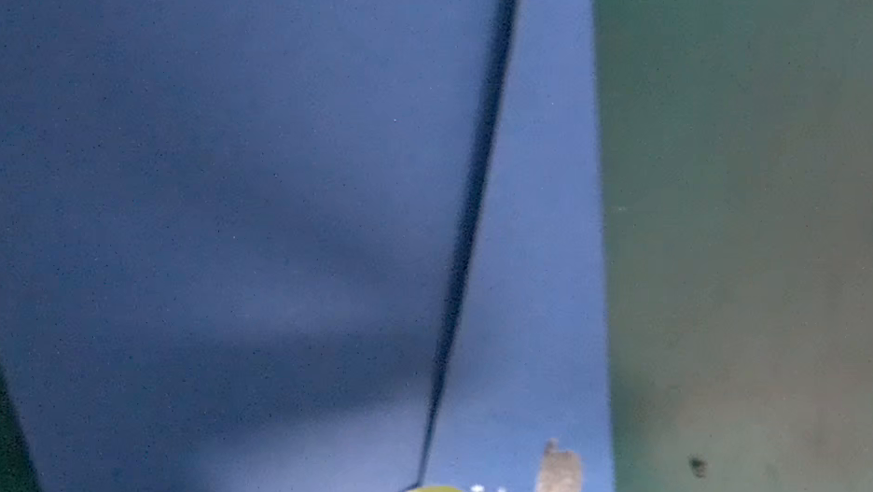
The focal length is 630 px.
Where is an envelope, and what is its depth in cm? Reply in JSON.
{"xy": [263, 130], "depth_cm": 9.8}
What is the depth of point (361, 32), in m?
0.10
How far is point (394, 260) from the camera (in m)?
0.11
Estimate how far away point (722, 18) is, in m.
0.15
